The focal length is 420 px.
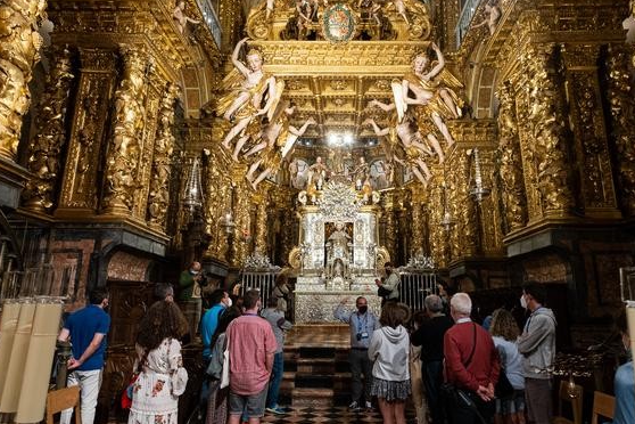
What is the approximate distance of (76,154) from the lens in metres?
6.72

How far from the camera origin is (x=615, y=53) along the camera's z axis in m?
6.25

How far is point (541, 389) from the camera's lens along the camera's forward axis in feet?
11.1

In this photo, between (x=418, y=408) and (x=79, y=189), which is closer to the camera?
(x=418, y=408)

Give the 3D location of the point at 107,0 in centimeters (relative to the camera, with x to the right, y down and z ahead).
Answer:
(-345, -348, 692)

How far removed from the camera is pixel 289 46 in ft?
38.1

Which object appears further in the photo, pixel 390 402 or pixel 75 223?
pixel 75 223

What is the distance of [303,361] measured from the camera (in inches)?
291

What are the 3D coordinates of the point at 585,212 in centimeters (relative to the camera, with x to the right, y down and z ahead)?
(372, 0, 571)

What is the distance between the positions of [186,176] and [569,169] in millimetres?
8552

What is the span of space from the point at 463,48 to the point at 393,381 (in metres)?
8.69

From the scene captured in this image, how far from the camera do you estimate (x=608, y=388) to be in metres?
3.89

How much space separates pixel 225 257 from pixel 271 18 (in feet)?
22.9

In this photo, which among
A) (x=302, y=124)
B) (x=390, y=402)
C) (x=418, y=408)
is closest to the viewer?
(x=390, y=402)

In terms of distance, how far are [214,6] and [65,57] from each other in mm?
6702

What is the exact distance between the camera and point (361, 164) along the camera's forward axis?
1873cm

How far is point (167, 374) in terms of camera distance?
3.10 metres

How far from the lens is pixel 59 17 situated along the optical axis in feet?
23.2

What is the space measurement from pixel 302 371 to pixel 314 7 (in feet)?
33.9

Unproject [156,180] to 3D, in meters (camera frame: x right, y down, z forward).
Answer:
(-2.94, -0.58, 7.79)

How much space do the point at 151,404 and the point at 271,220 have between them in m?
16.0

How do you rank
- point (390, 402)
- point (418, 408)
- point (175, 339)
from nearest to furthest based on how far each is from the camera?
point (175, 339) < point (390, 402) < point (418, 408)

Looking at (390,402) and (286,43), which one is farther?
(286,43)
